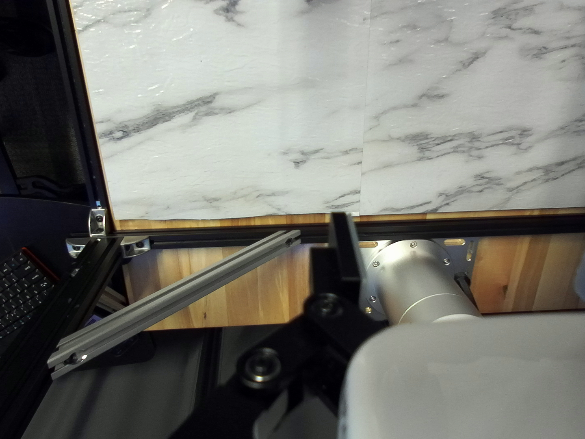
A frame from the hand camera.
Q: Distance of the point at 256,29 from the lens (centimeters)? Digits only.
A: 45
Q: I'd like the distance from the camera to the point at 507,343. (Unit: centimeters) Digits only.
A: 7
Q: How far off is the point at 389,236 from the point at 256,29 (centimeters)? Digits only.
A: 29
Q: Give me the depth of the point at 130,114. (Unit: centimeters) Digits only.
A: 48
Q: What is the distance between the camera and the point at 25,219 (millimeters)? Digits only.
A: 718
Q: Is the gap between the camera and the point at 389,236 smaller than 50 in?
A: yes
